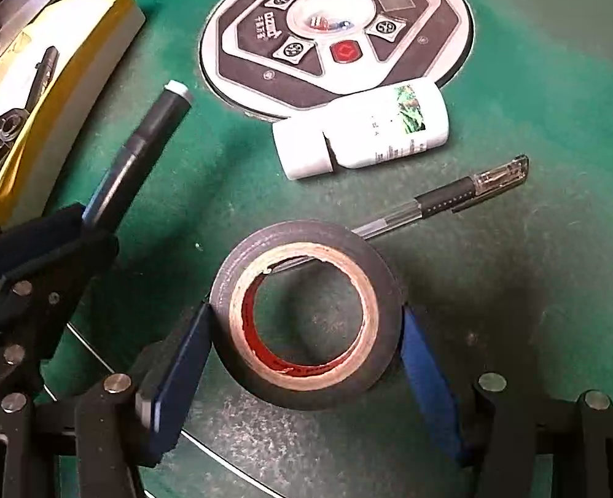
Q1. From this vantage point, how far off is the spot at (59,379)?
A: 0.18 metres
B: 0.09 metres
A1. A

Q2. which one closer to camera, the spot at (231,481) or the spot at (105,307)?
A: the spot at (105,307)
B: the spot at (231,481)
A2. B

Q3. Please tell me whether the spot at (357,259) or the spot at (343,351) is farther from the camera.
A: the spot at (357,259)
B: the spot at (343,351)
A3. B

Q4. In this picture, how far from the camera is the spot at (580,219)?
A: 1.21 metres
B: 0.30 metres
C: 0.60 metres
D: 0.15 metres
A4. D

